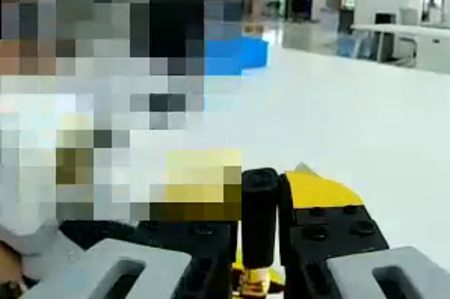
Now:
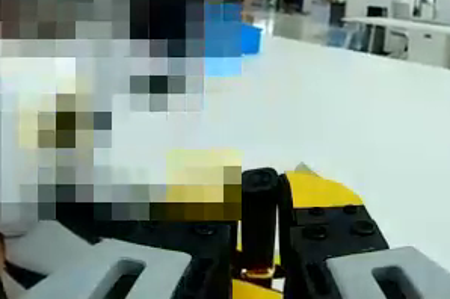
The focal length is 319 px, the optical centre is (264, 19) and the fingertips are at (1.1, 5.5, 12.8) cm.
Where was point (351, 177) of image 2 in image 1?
[351, 177]
